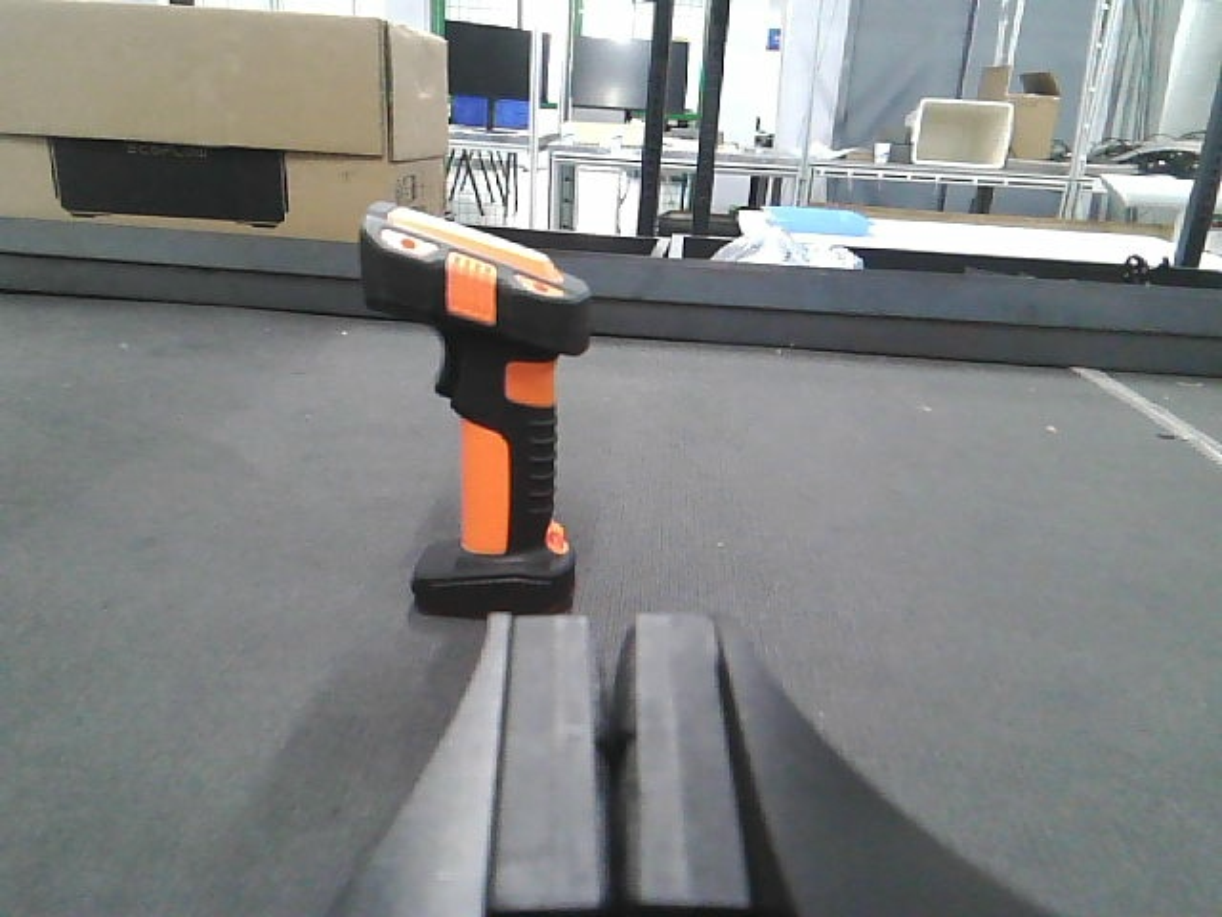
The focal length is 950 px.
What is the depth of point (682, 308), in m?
0.96
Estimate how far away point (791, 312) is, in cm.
94.9
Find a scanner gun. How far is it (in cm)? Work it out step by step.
Pixel: (487, 423)
Opposite edges: (474, 230), (474, 612)
Size in pixels = 612 - 230 = 382 px
Real size ~ 17.6 cm
Distance from the camera = focal length * real size / size in pixels = 950 * 17.6 / 382 = 43.8 cm
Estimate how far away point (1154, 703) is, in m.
0.41
